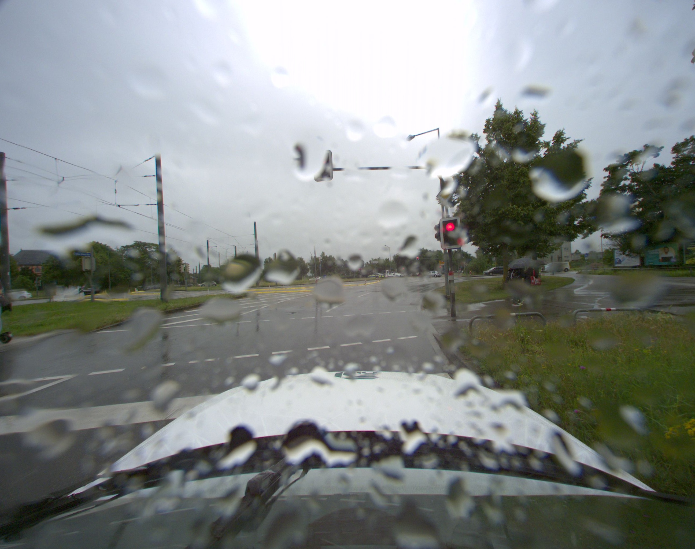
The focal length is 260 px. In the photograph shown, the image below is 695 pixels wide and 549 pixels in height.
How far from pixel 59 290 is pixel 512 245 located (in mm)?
37793

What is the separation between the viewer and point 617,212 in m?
35.6

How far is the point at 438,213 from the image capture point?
863cm

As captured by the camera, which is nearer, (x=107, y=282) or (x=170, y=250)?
(x=107, y=282)

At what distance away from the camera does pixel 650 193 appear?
3571 centimetres

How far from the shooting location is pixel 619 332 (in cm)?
442

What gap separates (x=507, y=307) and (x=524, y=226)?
285 inches

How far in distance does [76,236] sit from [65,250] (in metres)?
3.72

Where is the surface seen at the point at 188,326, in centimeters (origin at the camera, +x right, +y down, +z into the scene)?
(-497, 160, 788)

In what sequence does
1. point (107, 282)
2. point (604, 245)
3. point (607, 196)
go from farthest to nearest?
1. point (107, 282)
2. point (604, 245)
3. point (607, 196)

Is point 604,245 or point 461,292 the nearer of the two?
point 461,292

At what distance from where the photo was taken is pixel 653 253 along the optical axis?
110ft

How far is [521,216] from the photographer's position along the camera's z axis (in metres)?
14.1

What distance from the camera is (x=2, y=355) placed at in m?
6.05

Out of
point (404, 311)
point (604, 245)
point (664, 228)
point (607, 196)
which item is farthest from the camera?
point (604, 245)

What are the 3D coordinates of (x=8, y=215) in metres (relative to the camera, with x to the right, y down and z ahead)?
(-19.06, -3.14, 14.43)

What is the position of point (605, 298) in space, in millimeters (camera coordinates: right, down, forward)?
(9845, 993, 10136)

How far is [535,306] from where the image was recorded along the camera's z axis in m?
9.30

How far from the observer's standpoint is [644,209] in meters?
32.8

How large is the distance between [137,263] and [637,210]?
104166mm

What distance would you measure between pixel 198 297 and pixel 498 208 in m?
18.4

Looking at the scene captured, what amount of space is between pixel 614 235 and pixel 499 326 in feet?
152

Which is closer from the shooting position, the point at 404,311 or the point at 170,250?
the point at 404,311
